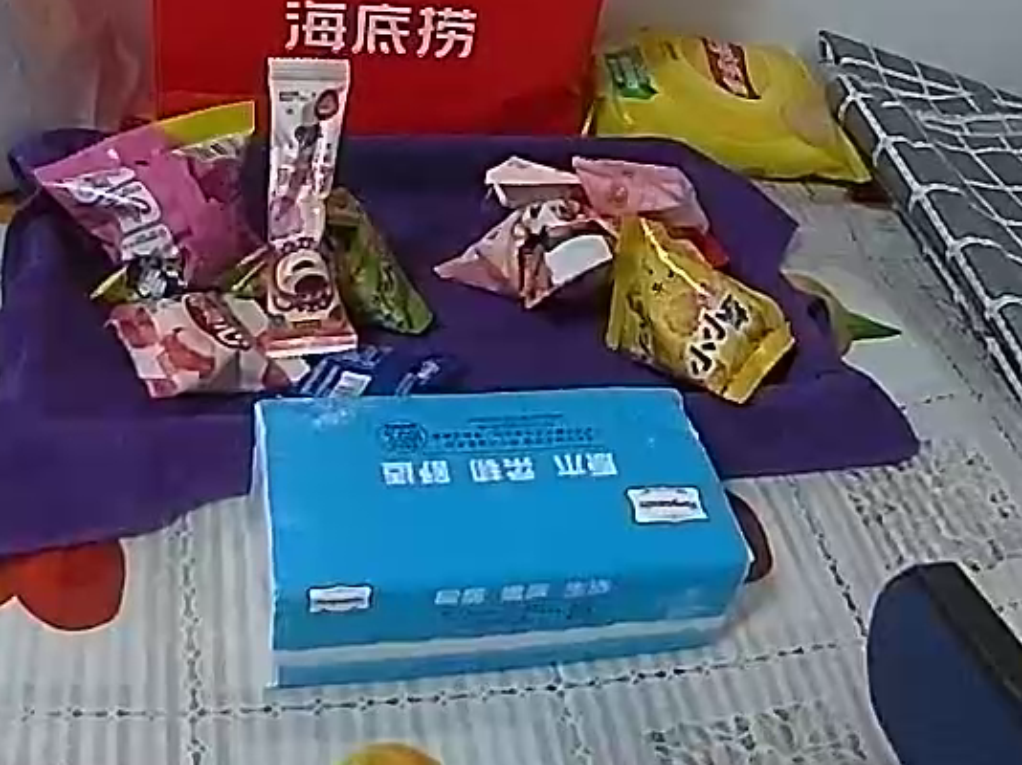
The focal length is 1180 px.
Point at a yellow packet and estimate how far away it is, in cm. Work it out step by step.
Location: (689, 326)
Opposite edges: (615, 277), (785, 356)
Apparent span = √((785 − 615)² + (356 − 277)²) = 187 px
True span ≈ 8.1 cm
Distance = focal length × true span ÷ apparent span = 1180 × 8.1 ÷ 187 = 51.1 cm
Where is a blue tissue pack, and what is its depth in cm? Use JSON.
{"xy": [498, 528], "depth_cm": 35.9}
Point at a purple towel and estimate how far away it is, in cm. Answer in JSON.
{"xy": [106, 442], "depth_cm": 40.8}
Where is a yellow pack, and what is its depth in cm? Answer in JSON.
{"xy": [718, 96], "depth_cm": 66.3}
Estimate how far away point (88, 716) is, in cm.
35.0
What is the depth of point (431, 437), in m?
0.388
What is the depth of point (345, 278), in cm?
50.6
